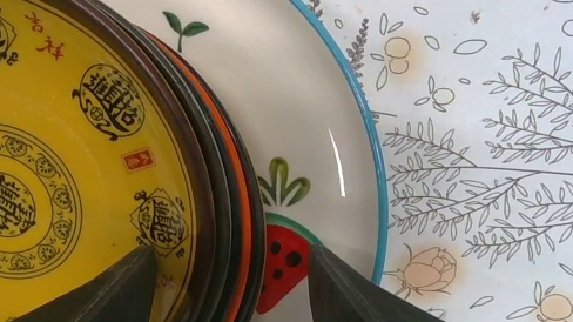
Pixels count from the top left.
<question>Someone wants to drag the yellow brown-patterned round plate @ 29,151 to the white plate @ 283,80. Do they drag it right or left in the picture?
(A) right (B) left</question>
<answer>(A) right</answer>
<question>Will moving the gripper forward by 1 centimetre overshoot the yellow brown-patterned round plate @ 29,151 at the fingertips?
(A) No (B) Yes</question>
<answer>(A) No</answer>
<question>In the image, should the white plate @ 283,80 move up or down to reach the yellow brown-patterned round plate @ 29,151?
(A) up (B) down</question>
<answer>(B) down</answer>
